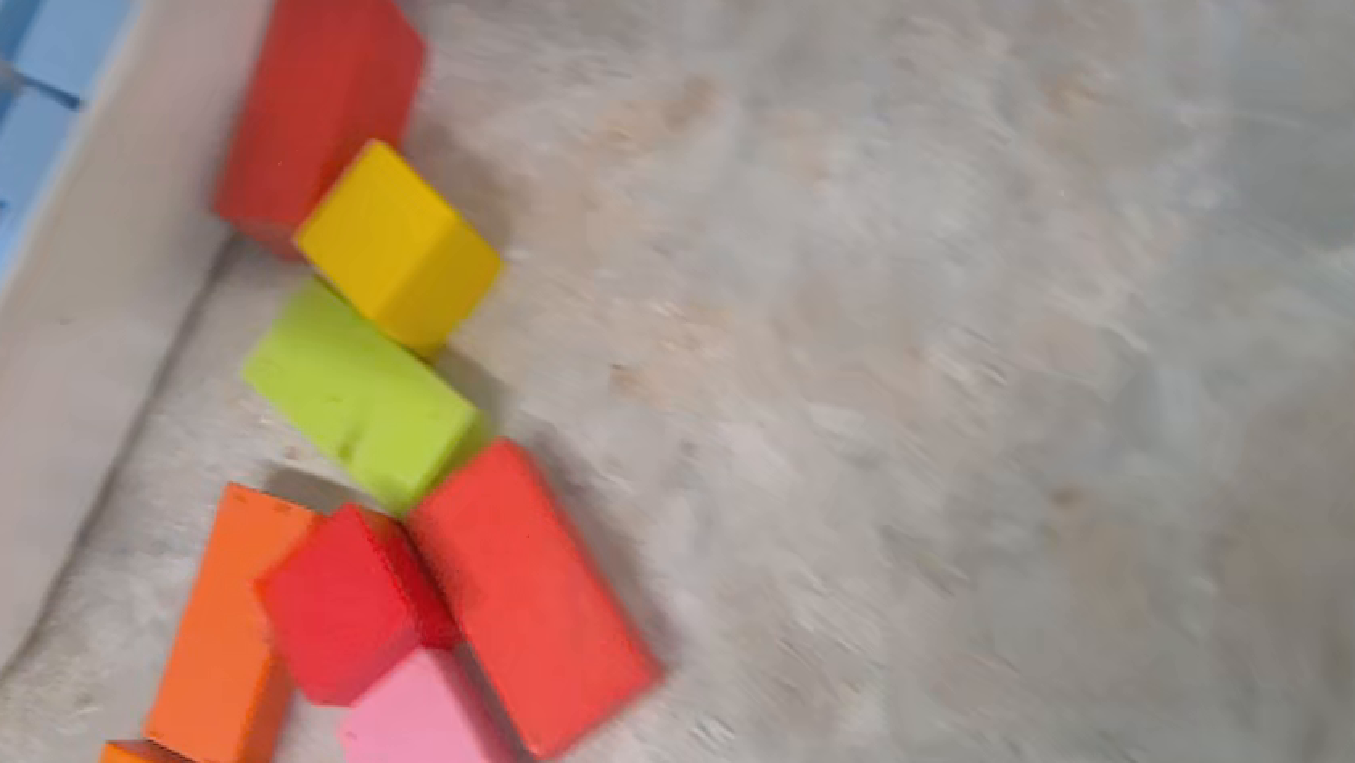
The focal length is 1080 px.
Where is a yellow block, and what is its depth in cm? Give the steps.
Location: (404, 258)
Edges: (331, 188), (466, 314)
Apparent size = sqrt((466 - 331)**2 + (314 - 188)**2) = 185 px
Actual size ~ 4.1 cm
Distance = focal length * actual size / apparent size = 1080 * 4.1 / 185 = 23.9 cm
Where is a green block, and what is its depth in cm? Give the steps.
Location: (340, 379)
Edges: (315, 445), (403, 348)
Apparent size = sqrt((403 - 315)**2 + (445 - 348)**2) = 131 px
Actual size ~ 3.0 cm
Distance = focal length * actual size / apparent size = 1080 * 3.0 / 131 = 24.7 cm
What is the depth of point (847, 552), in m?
0.222
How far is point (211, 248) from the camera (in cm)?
29.0
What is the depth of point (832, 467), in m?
0.227
